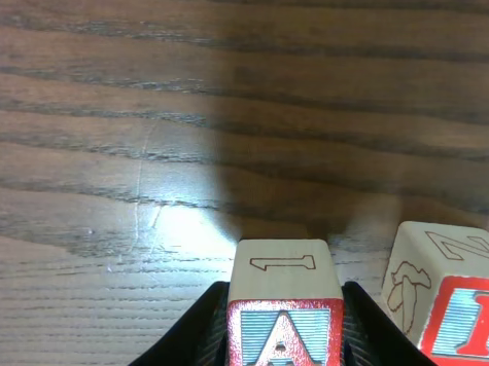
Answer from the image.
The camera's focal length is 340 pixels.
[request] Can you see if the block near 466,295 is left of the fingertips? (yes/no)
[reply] no
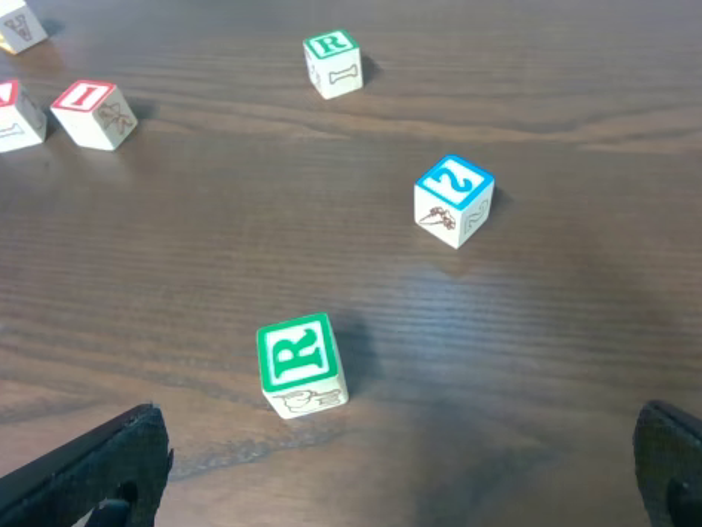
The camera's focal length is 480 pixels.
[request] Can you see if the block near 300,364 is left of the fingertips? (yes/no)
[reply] yes
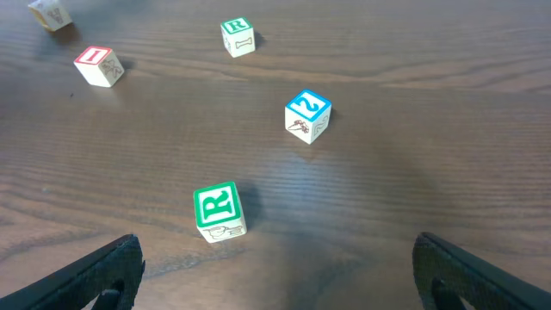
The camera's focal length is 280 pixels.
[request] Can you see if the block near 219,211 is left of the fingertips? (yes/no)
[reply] yes
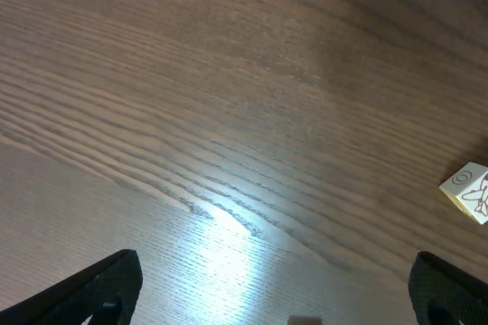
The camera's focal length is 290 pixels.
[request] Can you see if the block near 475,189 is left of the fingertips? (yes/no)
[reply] no
